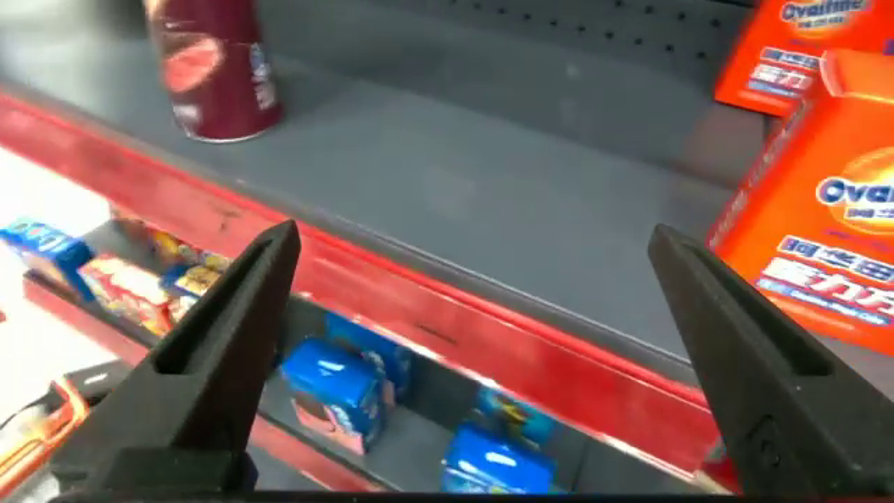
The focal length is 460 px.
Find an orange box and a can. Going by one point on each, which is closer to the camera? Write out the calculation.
Orange box: pixel (802, 232), depth ≈ 17.4 cm
Can: pixel (206, 34), depth ≈ 23.6 cm
Compare the depths: 17.4 < 23.6
Answer: orange box
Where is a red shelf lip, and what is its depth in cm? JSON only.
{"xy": [321, 468], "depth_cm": 56.7}
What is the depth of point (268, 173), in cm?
25.9
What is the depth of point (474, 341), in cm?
21.4
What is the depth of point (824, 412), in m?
0.069
